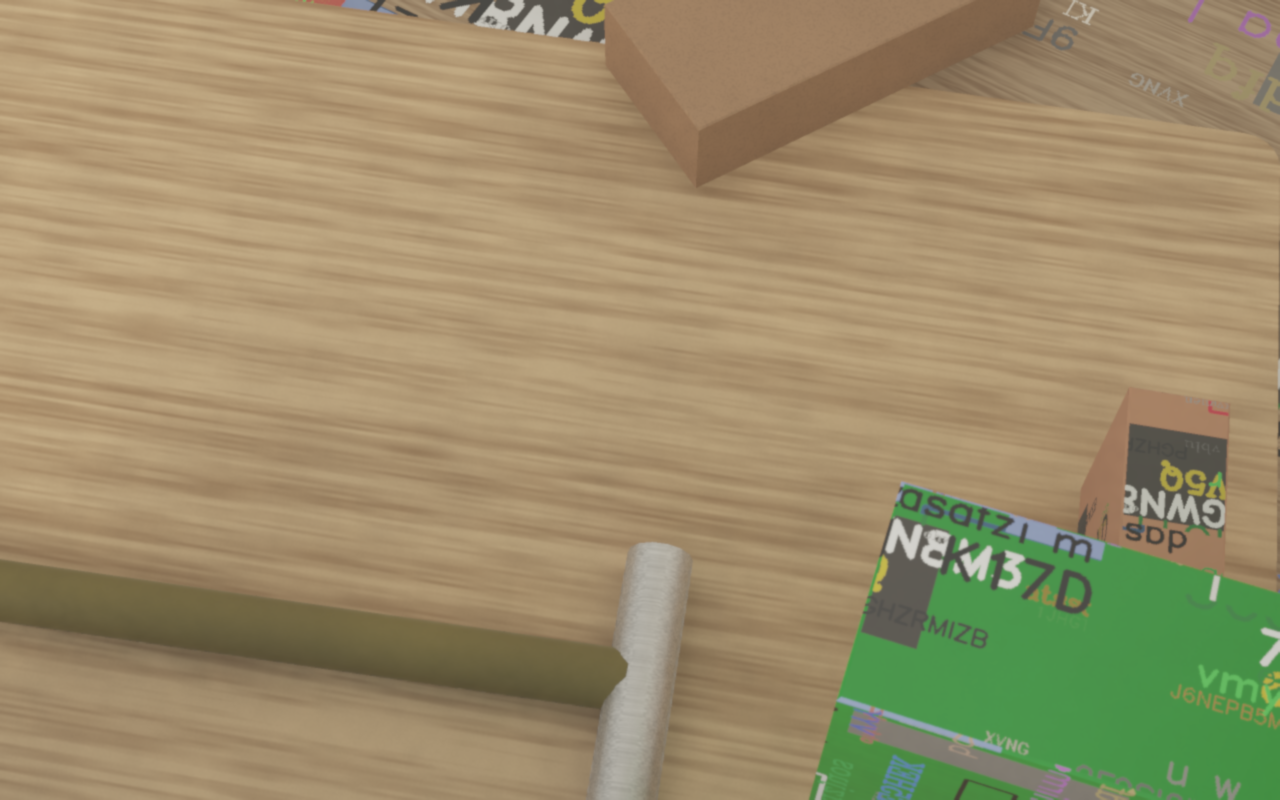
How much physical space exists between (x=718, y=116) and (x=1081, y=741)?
46.8 cm

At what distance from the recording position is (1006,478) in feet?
2.577

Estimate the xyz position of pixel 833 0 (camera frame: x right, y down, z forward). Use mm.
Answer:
(90, -186, 856)

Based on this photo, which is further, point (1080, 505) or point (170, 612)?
point (1080, 505)

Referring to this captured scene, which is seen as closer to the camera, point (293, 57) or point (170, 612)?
point (170, 612)

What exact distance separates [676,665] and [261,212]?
11.66 inches

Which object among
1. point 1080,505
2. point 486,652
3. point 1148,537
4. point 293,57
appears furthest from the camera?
point 293,57

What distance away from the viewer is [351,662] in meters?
0.723

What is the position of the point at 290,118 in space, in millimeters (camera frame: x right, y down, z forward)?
(-167, -134, 878)

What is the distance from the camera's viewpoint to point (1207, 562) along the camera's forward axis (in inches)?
26.36

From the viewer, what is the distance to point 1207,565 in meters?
0.669

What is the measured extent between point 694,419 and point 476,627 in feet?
0.454

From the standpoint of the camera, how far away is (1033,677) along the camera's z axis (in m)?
0.413

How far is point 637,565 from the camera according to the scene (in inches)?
29.08

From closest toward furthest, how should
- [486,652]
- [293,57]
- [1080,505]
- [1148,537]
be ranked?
1. [1148,537]
2. [486,652]
3. [1080,505]
4. [293,57]

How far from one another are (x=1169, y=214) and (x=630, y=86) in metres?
0.258

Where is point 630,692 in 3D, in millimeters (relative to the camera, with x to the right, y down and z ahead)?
(-4, 113, 710)

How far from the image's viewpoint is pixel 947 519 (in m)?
0.432

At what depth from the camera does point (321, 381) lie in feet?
2.648

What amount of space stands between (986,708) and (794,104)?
1.580 feet

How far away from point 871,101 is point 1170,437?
0.259 m

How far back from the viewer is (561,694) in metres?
0.718

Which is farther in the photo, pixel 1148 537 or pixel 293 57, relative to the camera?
pixel 293 57
